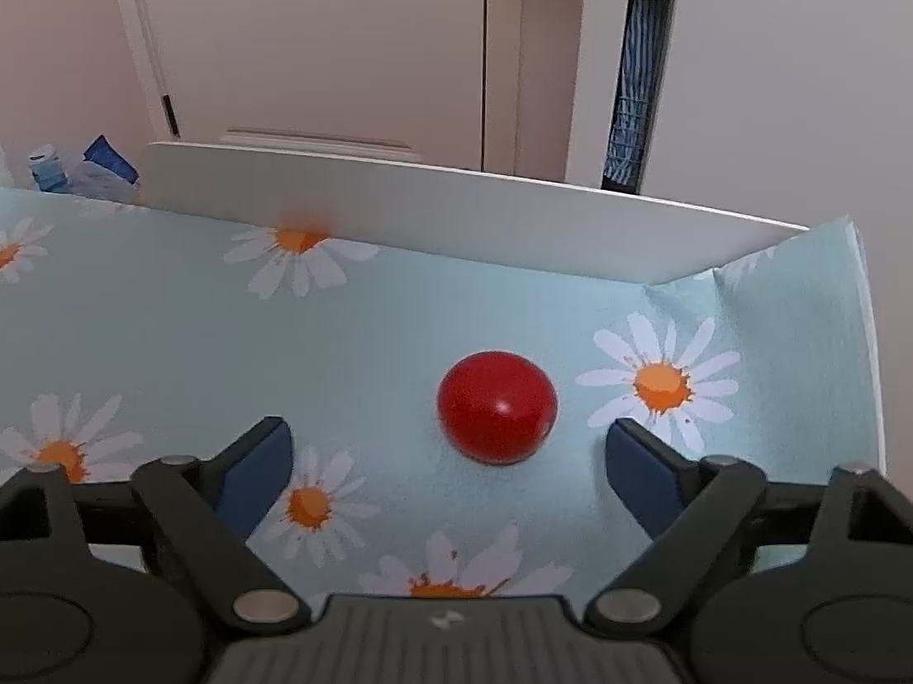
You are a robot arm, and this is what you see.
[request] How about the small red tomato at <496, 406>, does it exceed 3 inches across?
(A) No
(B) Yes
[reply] (A) No
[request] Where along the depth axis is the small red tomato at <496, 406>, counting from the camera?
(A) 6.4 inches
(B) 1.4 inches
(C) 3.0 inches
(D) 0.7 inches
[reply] (A) 6.4 inches
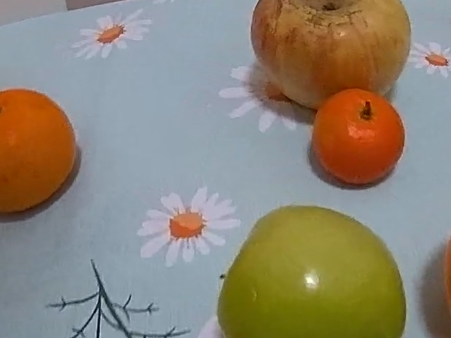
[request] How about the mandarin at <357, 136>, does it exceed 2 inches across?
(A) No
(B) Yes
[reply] (A) No
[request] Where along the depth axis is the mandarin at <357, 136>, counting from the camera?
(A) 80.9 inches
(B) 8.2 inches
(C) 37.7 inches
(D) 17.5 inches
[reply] (B) 8.2 inches
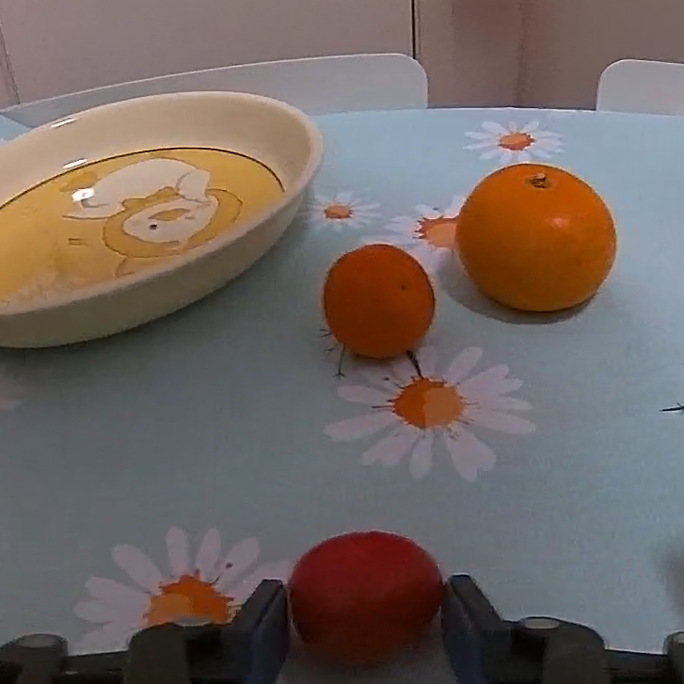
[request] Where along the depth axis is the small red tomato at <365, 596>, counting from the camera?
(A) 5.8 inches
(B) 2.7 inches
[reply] (A) 5.8 inches
